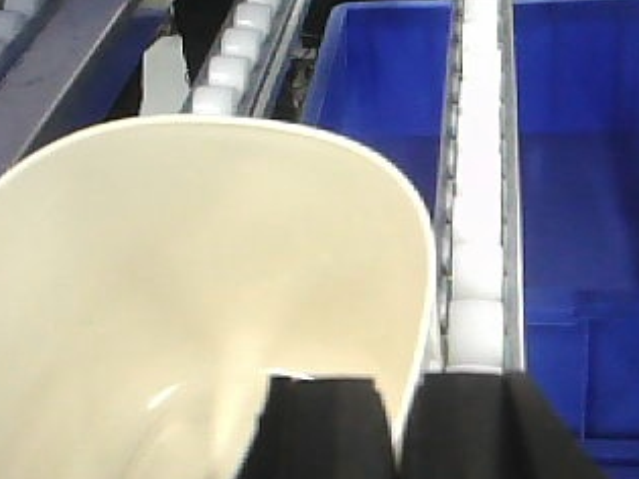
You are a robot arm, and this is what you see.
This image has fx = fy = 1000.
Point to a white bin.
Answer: (136, 329)
